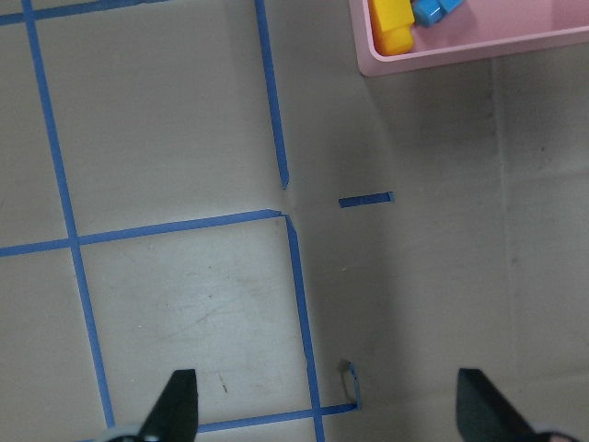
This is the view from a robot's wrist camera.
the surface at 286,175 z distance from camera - 46.8 centimetres
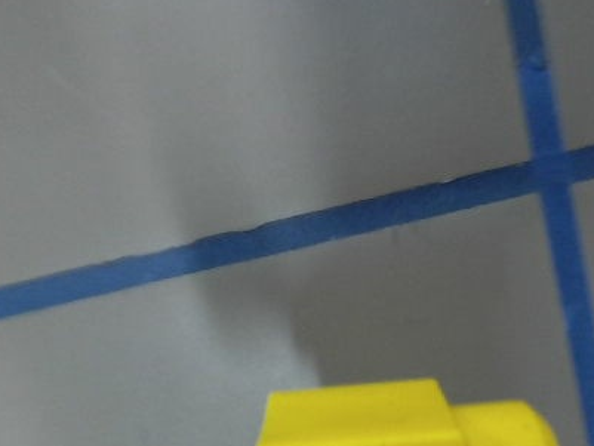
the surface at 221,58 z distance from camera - 21.7 centimetres
